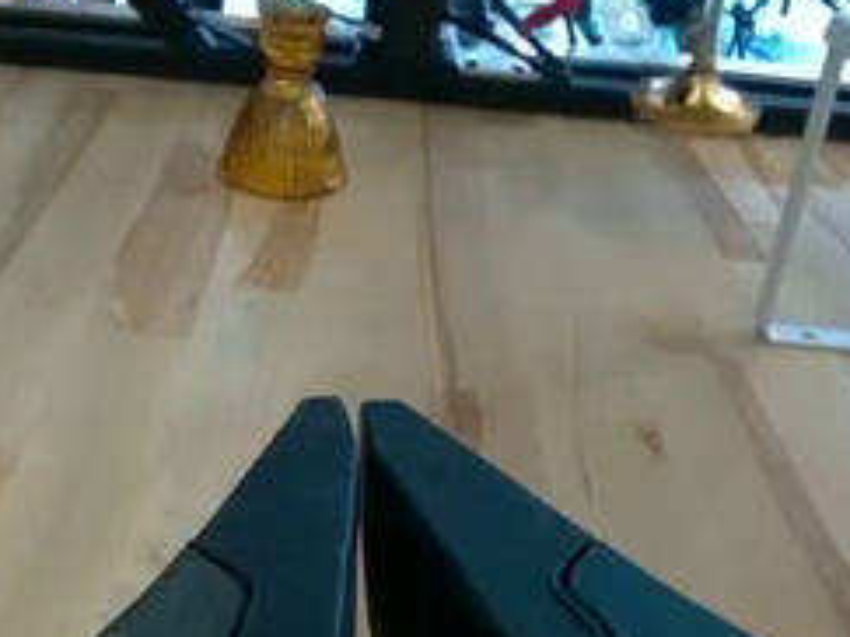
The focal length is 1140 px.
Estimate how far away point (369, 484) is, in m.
0.090
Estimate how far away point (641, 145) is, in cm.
69.2
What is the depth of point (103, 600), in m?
0.318
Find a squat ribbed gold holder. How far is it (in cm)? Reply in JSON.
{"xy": [281, 152], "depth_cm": 58.3}
